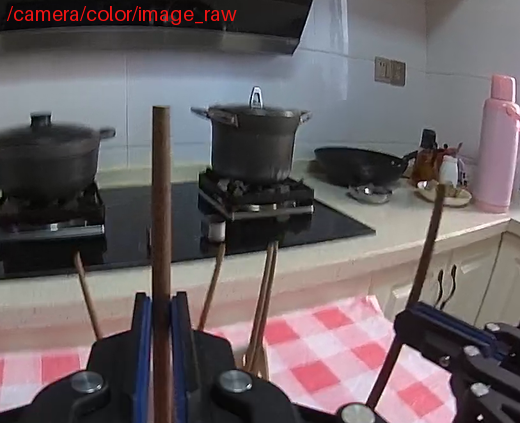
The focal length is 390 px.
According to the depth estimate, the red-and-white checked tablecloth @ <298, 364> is 0.554 m from the camera.
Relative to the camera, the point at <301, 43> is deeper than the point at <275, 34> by 0.181 m.
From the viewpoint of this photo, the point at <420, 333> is 0.181 m away.
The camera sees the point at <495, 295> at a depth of 1.135 m.
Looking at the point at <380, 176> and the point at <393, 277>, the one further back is the point at <380, 176>.
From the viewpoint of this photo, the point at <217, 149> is 0.867 m away.
